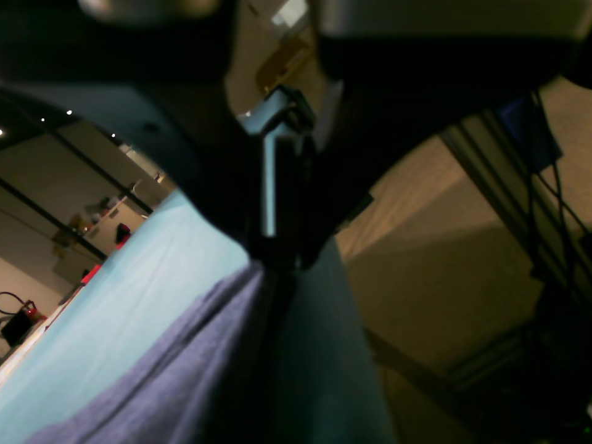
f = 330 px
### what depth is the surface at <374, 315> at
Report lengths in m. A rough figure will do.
It's roughly 1.09 meters from the lens.

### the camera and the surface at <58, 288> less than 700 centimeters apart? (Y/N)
Y.

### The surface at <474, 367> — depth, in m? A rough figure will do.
About 0.77 meters.

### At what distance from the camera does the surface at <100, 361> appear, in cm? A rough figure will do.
Somewhere near 22 centimeters.

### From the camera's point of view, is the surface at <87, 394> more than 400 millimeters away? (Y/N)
N.

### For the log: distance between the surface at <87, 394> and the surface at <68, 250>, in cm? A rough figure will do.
I'd say 415 centimeters.

